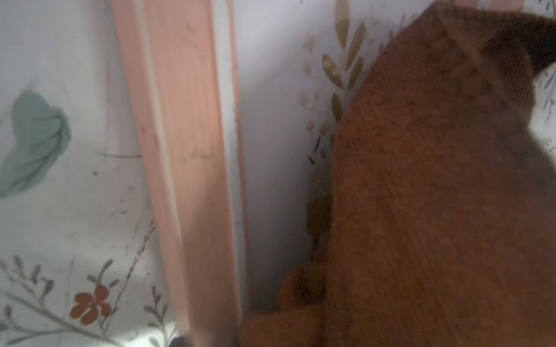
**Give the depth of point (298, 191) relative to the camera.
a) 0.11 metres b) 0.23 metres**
a) 0.11 metres

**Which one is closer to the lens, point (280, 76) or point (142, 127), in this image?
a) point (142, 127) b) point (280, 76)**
a) point (142, 127)

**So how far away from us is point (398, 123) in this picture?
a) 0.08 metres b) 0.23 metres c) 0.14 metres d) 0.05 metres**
a) 0.08 metres

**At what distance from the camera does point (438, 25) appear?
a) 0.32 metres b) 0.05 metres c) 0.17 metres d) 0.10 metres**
d) 0.10 metres

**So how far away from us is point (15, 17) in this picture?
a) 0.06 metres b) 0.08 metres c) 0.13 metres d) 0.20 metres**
a) 0.06 metres

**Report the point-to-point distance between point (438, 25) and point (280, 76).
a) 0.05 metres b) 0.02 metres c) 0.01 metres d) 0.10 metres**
a) 0.05 metres

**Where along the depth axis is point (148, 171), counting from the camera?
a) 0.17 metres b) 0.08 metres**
b) 0.08 metres

